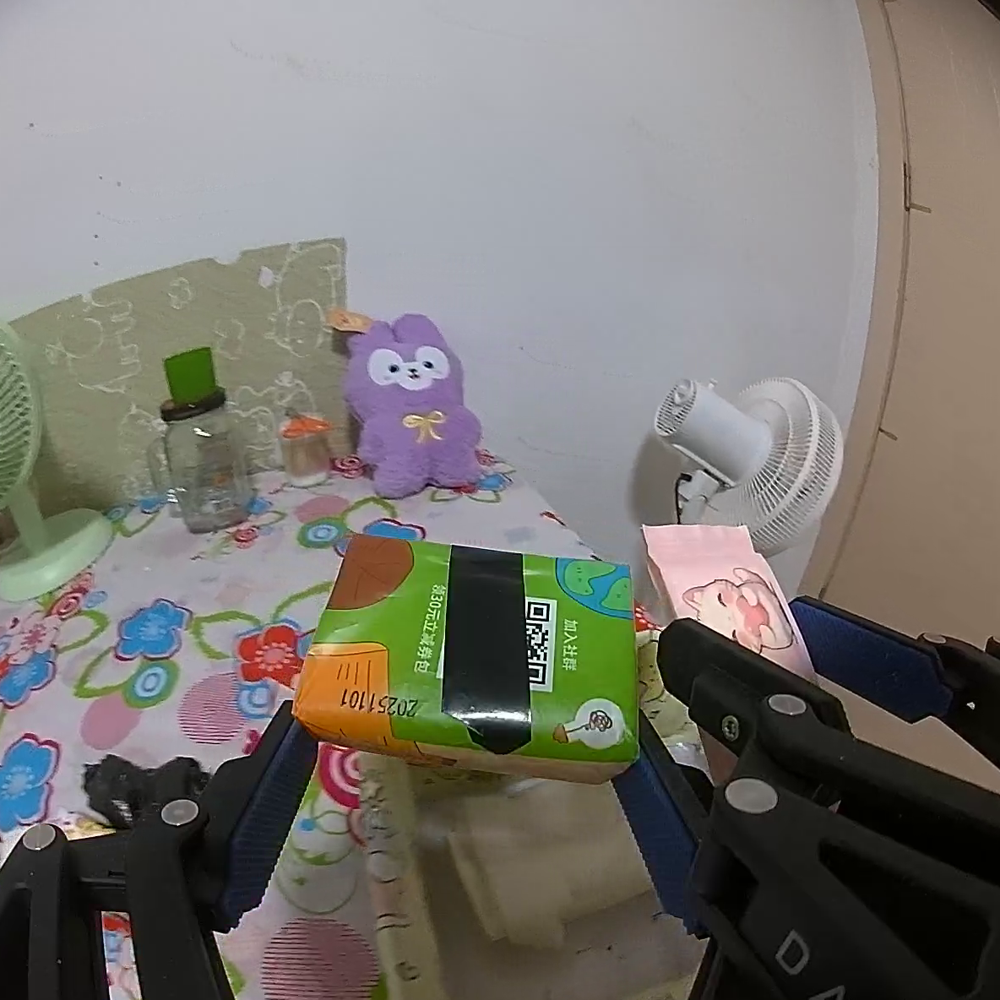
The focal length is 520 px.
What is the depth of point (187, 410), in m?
0.433
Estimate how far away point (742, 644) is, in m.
0.116
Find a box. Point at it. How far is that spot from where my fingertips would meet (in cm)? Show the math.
Where the fingertips would meet: pixel (458, 710), depth ~ 13.1 cm
Box: pixel (470, 657), depth ~ 10.6 cm
Ahead = object depth - fingertip depth = 10.6 - 13.1 = -2.5 cm
Right of the fingertips ~ 0.2 cm
Down from the fingertips ~ -1.8 cm
Distance = sqrt(ahead**2 + right**2 + down**2) = sqrt((-2.5)**2 + 0.2**2 + (-1.8)**2) = 3.1 cm
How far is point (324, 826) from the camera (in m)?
0.251
